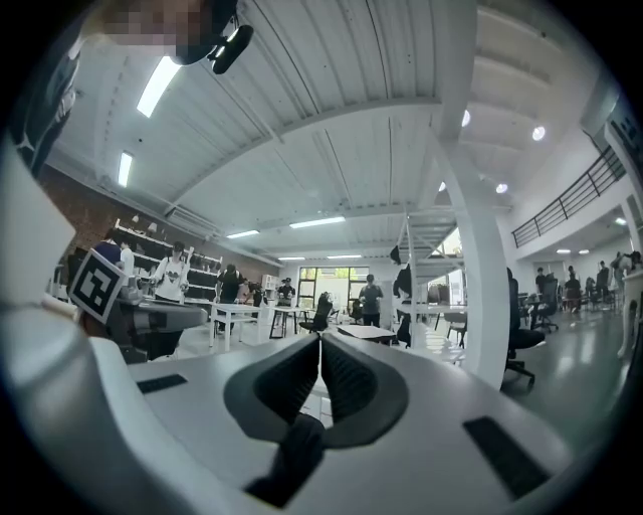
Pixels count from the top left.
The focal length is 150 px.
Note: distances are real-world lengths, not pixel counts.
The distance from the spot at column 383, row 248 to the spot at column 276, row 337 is 3.94 metres.
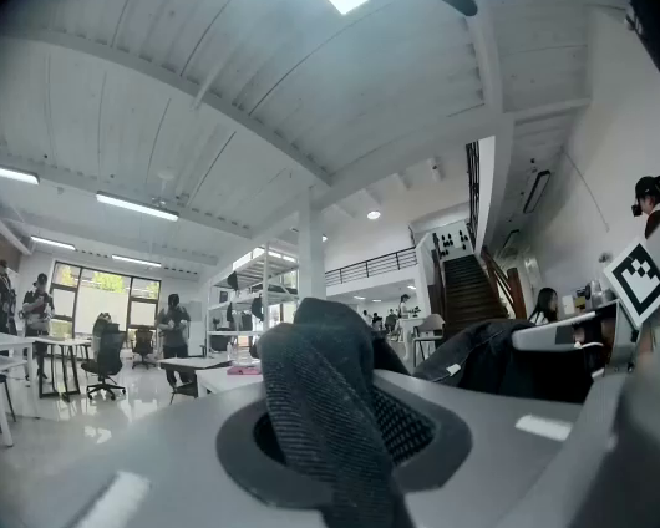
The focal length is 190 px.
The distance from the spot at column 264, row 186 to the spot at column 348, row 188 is 1.15 metres.
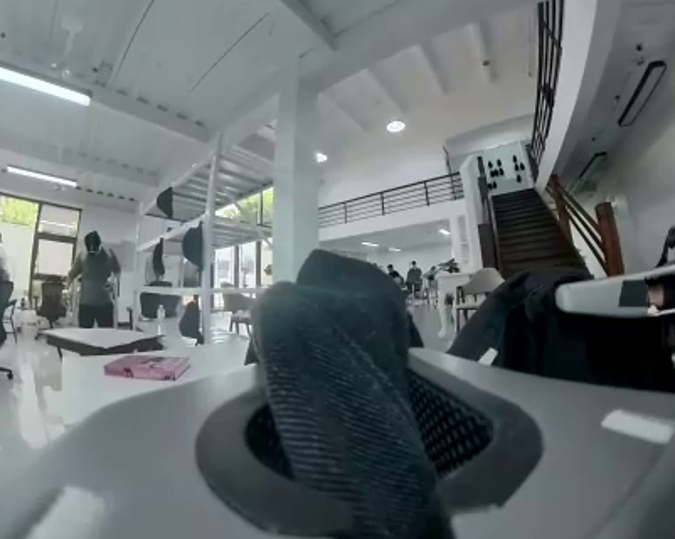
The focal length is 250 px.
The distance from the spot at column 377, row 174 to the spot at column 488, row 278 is 6.06 metres.
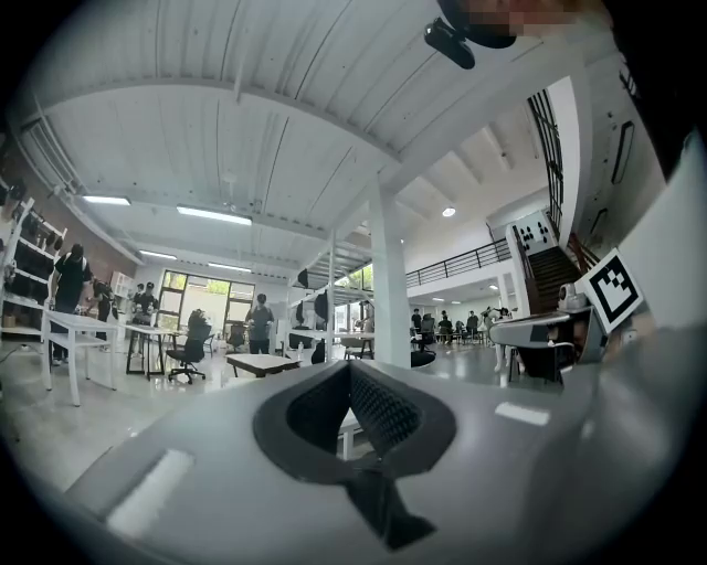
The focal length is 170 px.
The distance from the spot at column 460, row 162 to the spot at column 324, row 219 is 5.47 metres.
